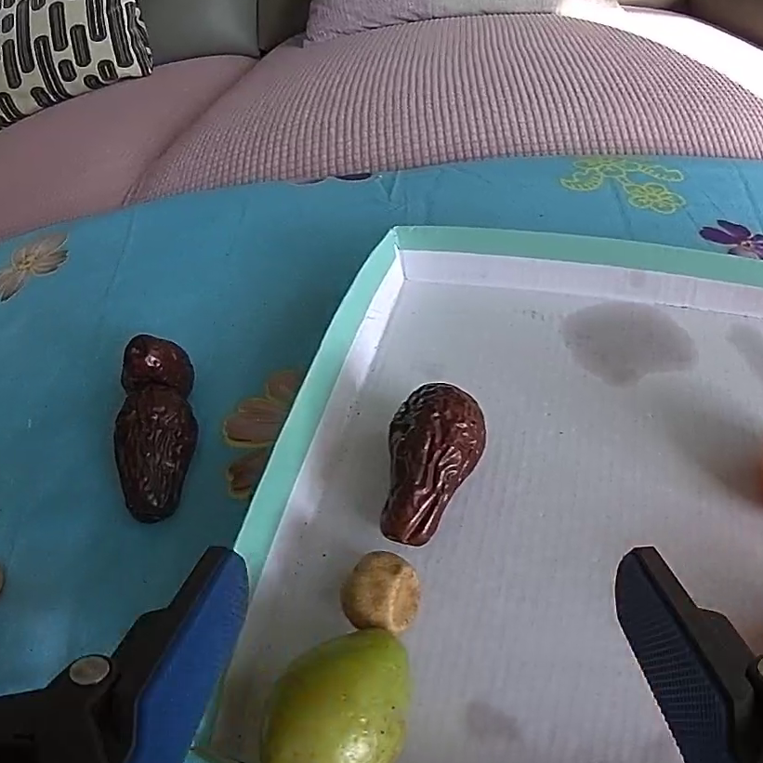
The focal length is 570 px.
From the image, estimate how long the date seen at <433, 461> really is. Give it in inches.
approximately 2.1 inches
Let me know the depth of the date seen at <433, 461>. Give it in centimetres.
approximately 17.9 centimetres
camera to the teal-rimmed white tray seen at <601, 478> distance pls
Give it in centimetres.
approximately 19.7 centimetres
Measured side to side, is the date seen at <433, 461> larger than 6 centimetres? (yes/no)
no
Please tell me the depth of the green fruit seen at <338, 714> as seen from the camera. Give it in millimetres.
approximately 125 millimetres
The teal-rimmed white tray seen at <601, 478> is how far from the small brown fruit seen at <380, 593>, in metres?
approximately 0.090 metres
